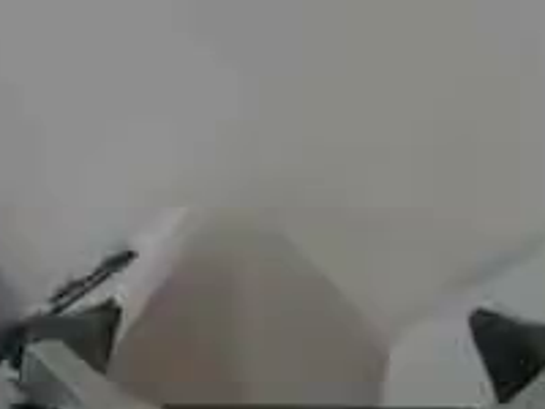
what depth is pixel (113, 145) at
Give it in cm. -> ~82.9 centimetres.
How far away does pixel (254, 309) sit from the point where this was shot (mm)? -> ~873 millimetres.
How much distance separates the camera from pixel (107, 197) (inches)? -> ~33.6 inches.
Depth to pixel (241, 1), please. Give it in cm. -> ~74.3 centimetres.
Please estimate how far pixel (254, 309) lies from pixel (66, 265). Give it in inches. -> ~7.5 inches.
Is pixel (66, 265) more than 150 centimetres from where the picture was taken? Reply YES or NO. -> NO.
